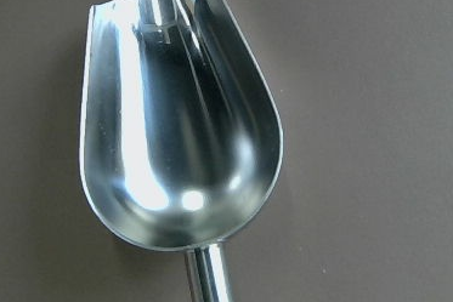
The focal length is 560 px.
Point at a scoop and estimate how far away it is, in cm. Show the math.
Position in the image: (181, 132)
Edge pixels: (83, 179), (275, 179)
Size in the image = 275 - 83 = 192 px
Physical size ≈ 9.0 cm
Depth = focal length · physical size / size in the image = 560 · 9.0 / 192 = 26.2 cm
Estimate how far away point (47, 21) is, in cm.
32.2
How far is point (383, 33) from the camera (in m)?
0.303
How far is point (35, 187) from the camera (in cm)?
30.5
